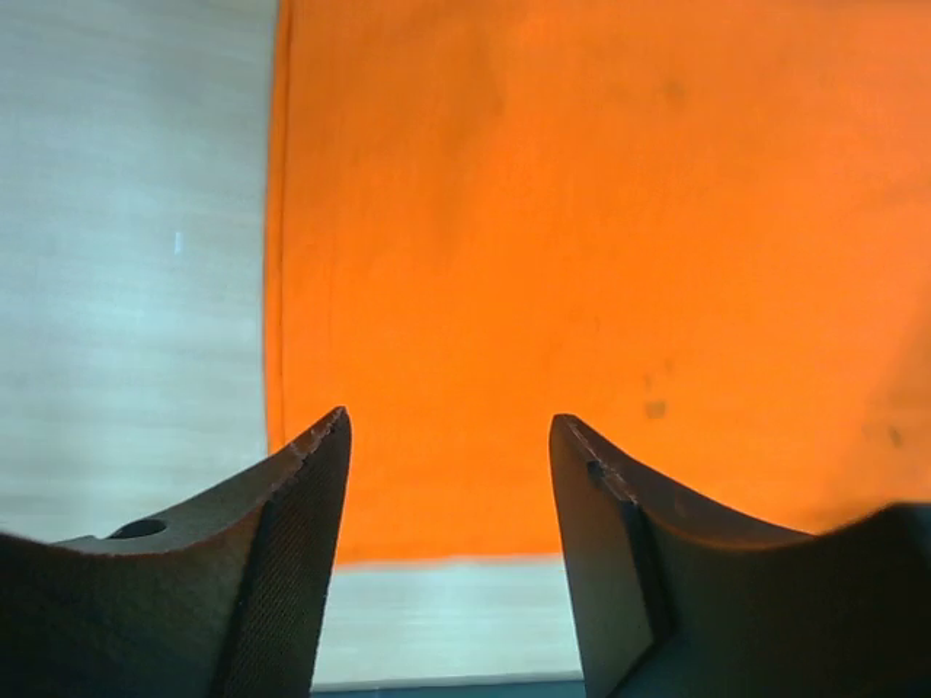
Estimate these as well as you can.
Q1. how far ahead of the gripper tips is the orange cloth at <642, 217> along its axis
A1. Around 14.5 centimetres.

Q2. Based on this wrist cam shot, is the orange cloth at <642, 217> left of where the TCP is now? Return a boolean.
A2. False

